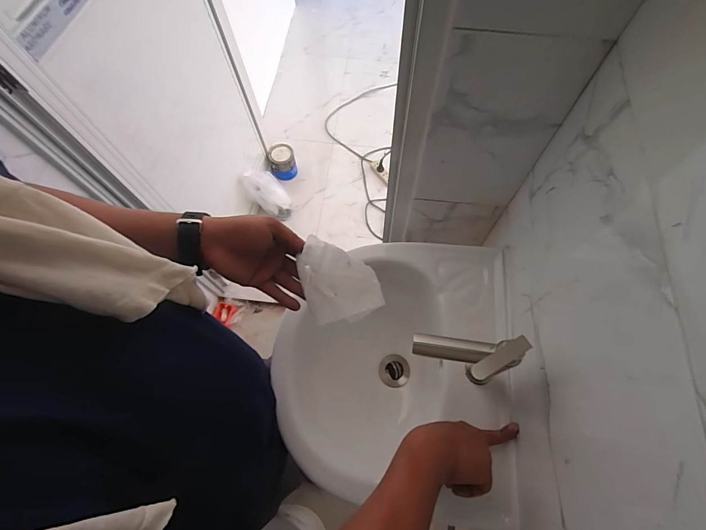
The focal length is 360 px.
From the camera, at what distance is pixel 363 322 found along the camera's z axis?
2.036 feet

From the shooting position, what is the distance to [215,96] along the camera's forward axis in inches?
55.37

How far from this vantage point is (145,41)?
1.25 metres

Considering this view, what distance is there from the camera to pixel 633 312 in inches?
16.19

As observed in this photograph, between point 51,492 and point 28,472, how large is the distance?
1.7 cm

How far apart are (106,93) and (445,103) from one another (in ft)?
4.54

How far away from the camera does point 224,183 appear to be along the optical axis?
5.110 feet

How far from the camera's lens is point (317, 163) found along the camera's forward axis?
187.6 cm

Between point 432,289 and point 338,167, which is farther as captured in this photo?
point 338,167

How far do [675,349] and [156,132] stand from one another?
1.66 m

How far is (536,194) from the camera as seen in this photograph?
50.6 centimetres

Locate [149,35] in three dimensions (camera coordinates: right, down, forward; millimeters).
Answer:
(-683, -773, 1245)

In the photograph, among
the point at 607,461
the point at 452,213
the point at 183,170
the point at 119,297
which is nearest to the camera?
the point at 119,297

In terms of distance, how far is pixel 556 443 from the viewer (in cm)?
46.6

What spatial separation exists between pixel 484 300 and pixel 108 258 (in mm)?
505

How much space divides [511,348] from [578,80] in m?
0.31

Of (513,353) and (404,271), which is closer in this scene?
(513,353)

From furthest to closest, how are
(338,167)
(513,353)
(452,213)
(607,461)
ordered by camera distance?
(338,167) → (452,213) → (607,461) → (513,353)

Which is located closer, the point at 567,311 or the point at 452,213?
the point at 567,311

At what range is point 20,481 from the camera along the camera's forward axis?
16.3 cm

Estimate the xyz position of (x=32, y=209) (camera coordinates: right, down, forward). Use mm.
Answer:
(-189, -32, 219)

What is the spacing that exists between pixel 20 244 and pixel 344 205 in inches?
62.21

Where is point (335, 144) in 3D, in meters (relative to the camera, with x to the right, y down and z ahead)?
(-0.092, -0.644, 1.917)
